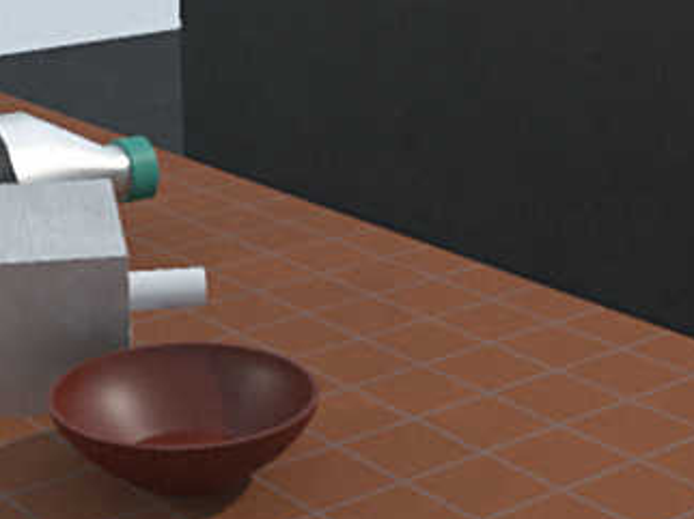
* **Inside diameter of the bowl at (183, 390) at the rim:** 8.5 cm
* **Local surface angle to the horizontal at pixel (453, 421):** 0 degrees
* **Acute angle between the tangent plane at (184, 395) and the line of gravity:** 45 degrees
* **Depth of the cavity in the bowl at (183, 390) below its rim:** 2.4 cm
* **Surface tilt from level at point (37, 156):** 50 degrees
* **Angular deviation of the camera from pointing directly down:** 71 degrees
